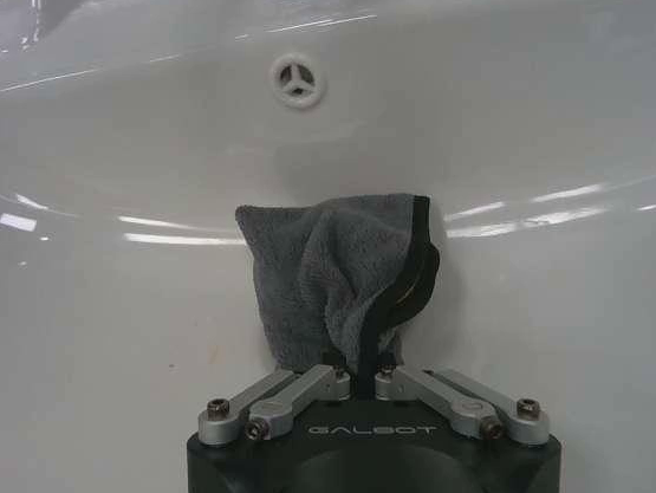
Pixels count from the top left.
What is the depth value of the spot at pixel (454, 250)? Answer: 233 millimeters
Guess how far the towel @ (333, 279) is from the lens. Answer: 187 millimeters
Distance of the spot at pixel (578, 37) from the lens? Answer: 184 millimeters
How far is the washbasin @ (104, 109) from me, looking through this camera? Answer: 255 millimeters
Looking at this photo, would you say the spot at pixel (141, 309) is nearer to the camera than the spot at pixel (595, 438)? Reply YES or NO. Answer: NO
